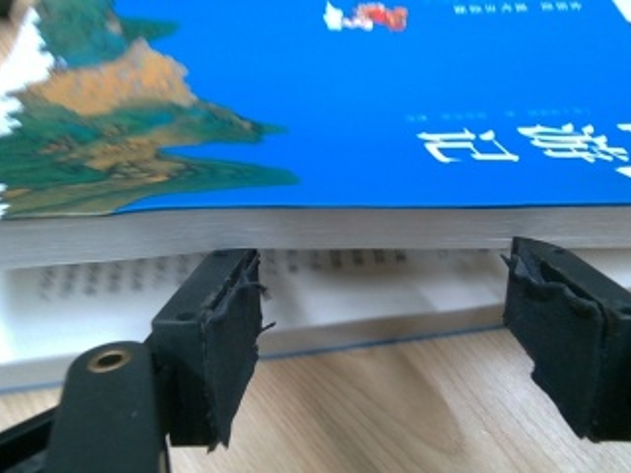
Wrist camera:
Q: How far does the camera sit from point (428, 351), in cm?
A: 13.2 centimetres
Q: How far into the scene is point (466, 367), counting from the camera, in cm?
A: 12.9 centimetres
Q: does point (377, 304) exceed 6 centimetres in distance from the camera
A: yes
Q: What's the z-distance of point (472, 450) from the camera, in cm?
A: 11.8 centimetres
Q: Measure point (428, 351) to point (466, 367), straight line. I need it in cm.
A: 1.2 centimetres
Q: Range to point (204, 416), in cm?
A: 6.8 centimetres
